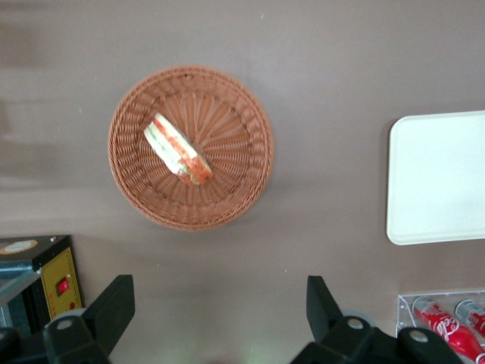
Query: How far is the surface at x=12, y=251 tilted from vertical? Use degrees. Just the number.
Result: 0
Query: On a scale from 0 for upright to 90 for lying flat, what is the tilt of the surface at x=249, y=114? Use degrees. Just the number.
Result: 34
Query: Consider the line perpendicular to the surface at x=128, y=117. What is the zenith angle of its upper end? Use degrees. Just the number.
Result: 61
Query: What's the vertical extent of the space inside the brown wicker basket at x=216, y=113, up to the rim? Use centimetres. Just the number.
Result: 4.6
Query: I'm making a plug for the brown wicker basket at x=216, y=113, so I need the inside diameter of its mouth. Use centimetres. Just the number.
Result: 27.5
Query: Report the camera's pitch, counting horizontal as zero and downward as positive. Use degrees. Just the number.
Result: 79
